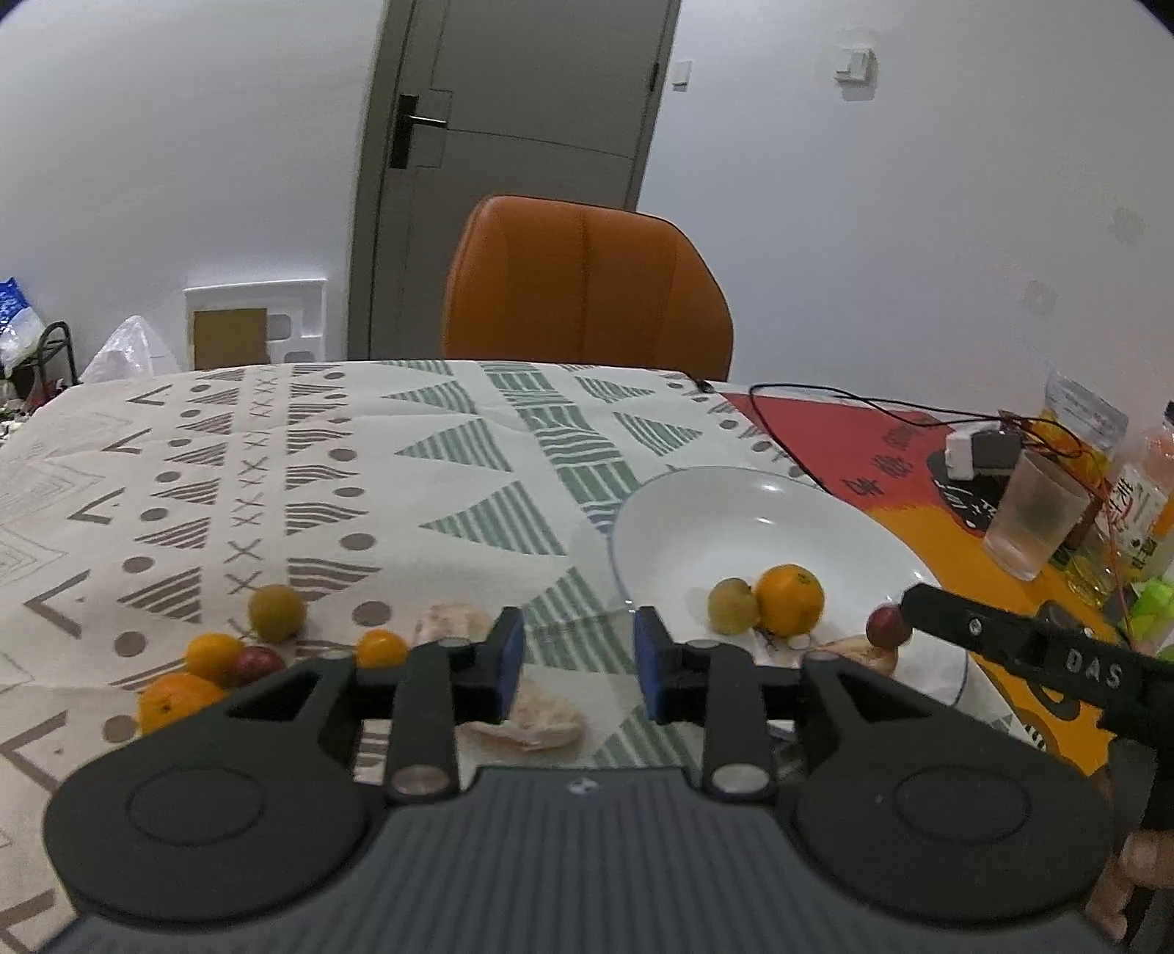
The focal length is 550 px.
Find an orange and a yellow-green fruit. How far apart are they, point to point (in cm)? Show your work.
Orange: pixel (789, 597), depth ~ 25.4 cm
Yellow-green fruit: pixel (734, 605), depth ~ 25.2 cm
Gap in the image plane ~ 3.0 cm
Depth gap = 25.4 - 25.2 = 0.2 cm
Distance = sqrt(gap in the image plane**2 + depth gap**2) = sqrt(3.0**2 + 0.2**2) = 3.0 cm
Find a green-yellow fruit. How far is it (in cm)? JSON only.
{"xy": [275, 611], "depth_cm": 20.6}
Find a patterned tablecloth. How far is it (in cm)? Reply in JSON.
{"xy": [219, 455], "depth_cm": 31.4}
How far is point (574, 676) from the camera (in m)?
0.23
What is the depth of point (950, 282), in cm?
71.3
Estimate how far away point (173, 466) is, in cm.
29.1
